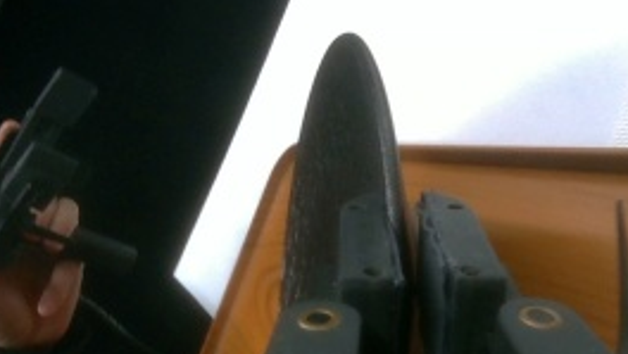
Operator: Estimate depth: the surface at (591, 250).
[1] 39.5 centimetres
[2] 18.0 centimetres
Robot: 2
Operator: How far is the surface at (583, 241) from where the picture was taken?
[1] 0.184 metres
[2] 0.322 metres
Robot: 1
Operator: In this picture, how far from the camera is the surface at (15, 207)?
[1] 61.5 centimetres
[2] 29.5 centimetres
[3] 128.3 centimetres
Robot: 2
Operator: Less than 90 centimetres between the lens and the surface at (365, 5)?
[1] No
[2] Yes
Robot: 2
